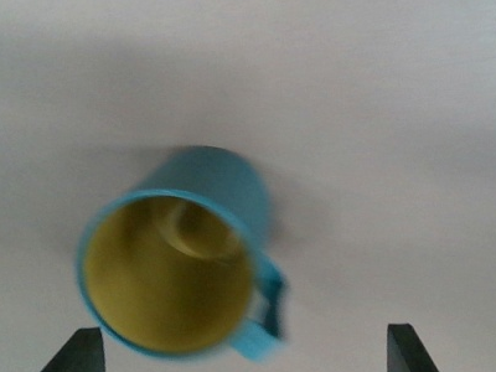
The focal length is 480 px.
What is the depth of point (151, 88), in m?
0.285
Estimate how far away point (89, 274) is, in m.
0.217
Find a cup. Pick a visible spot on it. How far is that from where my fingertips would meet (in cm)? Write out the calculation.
Where the fingertips would meet: pixel (246, 334), depth ~ 16.4 cm
Cup: pixel (177, 278), depth ~ 28.4 cm
Ahead = object depth - fingertip depth = 28.4 - 16.4 = 12.0 cm
Right of the fingertips ~ -4.9 cm
Down from the fingertips ~ 1.1 cm
Distance = sqrt(ahead**2 + right**2 + down**2) = sqrt(12.0**2 + (-4.9)**2 + 1.1**2) = 13.0 cm
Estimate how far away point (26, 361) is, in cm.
33.8
